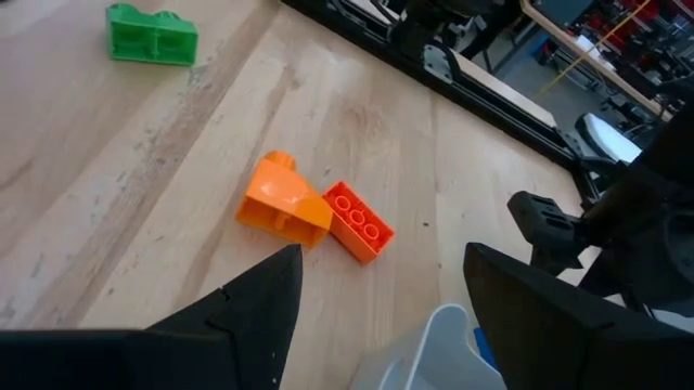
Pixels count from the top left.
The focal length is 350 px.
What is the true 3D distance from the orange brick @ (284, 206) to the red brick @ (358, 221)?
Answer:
The vector from the orange brick @ (284, 206) to the red brick @ (358, 221) has a length of 70 mm.
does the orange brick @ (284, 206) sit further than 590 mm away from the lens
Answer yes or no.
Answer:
No
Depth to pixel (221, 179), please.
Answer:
From the viewpoint of this photo, pixel (221, 179) is 266 mm away.
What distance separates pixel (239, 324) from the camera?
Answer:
The range from the camera to pixel (239, 324) is 60 mm.
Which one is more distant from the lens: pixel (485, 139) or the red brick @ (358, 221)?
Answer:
Comparing the red brick @ (358, 221) and pixel (485, 139), the more distant object is pixel (485, 139).
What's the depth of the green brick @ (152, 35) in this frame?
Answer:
In camera coordinates, the green brick @ (152, 35) has a depth of 279 mm.
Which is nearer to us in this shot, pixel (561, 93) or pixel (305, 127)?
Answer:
Weighing pixel (561, 93) against pixel (305, 127) for camera distance, the nearer is pixel (305, 127).
